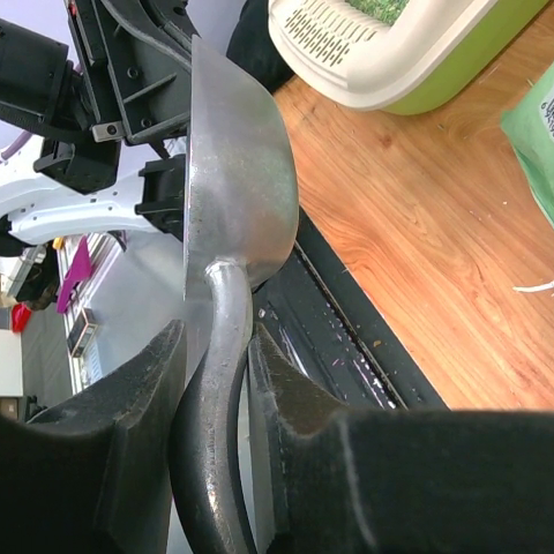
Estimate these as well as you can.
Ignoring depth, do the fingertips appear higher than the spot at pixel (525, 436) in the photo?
yes
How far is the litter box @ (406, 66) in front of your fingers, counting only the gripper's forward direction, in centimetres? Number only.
27.2
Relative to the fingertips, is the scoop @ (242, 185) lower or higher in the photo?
higher
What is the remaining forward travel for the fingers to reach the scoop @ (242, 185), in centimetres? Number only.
3.8
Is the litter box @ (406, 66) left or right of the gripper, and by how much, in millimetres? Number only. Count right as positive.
+142
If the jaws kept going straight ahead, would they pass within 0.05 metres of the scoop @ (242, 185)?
yes
